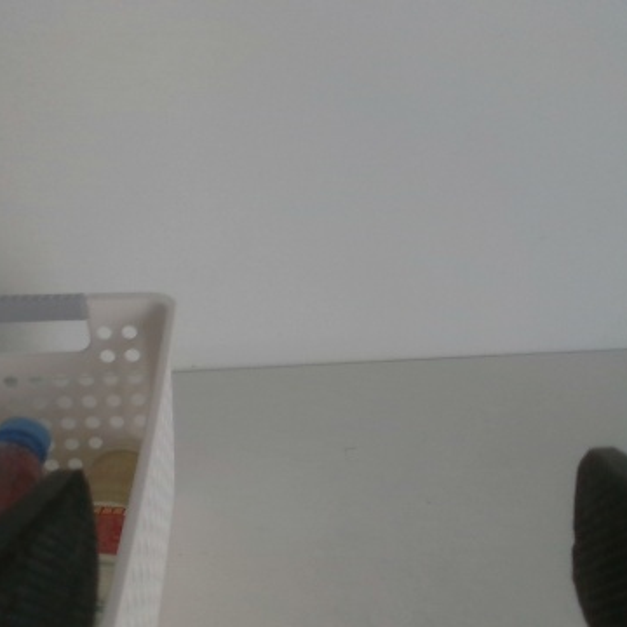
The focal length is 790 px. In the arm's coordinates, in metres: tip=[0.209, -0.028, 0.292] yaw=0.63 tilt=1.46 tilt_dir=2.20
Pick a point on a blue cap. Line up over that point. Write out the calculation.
Blue cap: at (21, 429)
Spot straight below the gripper: below the image
Gap right in the image ≈ -0.173 m
Gap up in the image ≈ 0.292 m
Image right, in the arm's axes = (cos(yaw), sin(yaw)) = (cos(0.63), sin(0.63)) = (0.808, 0.589)
Image up, in the arm's axes = (-sin(yaw), cos(yaw)) = (-0.589, 0.808)
Move = gap right × image right + gap up × image up = -0.173 × (0.808, 0.589) + 0.292 × (-0.589, 0.808) = (-0.312, 0.134) m
Goal = tip + move = (0.209, -0.028) + (-0.312, 0.134) = (-0.103, 0.106) m
Distance to move = √((-0.312)² + 0.134²) = 0.340 m
Lined up already (within 0.02 m)? 0.340 ≥ 0.02, so no
